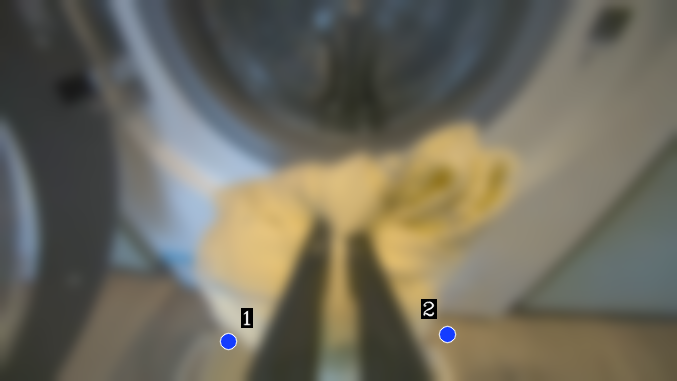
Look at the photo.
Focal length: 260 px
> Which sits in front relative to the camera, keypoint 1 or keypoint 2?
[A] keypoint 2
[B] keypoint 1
B
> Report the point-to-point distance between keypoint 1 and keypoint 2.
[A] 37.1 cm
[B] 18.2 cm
A
